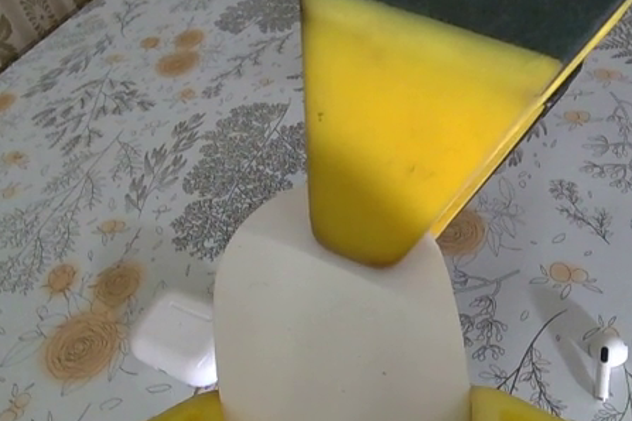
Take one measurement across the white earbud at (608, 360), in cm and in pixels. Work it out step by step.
Physical span ≈ 2.9 cm
Edges: (608, 334), (608, 396)
Apparent span = 396 - 334 = 62 px
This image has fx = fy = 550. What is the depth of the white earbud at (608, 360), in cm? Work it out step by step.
Distance = focal length × physical span / apparent span = 550 × 2.9 / 62 = 25.7 cm
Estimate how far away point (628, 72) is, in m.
0.411
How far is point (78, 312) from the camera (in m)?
0.319
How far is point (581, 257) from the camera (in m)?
0.306
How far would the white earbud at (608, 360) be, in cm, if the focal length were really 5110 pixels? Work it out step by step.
Distance = focal length × physical span / apparent span = 5110 × 2.9 / 62 = 239.0 cm
